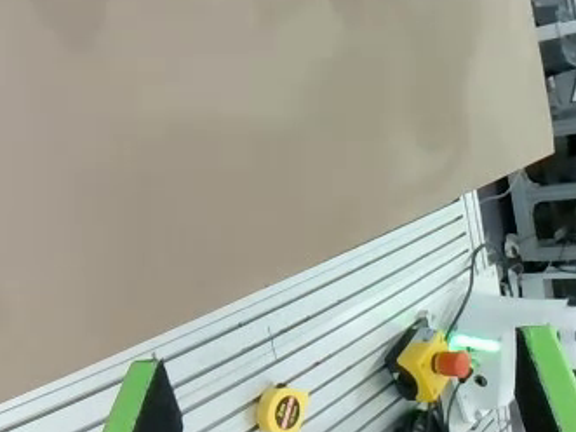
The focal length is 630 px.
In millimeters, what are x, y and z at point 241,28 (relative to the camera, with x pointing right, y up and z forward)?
(-41, 157, 517)

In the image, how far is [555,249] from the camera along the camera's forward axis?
278.8 centimetres

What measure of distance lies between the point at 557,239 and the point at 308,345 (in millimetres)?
2476

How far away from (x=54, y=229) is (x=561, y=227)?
9.528 feet

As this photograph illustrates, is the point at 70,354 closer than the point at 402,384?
Yes

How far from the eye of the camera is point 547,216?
115.60 inches

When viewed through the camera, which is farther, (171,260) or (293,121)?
(293,121)

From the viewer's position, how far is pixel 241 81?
518mm

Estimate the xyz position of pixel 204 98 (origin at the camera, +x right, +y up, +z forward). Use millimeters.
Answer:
(-66, 92, 490)

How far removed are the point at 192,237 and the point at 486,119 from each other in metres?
0.52

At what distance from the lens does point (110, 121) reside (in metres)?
0.43

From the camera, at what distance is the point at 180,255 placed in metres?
0.47

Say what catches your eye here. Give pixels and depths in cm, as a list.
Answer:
- red button (437, 359): 84.2 cm
- yellow tape measure (281, 410): 70.2 cm

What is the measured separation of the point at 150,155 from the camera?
0.45 metres

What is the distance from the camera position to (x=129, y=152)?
44.0cm

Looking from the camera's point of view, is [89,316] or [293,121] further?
[293,121]

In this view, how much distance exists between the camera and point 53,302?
394mm

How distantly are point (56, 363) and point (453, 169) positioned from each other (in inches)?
21.02
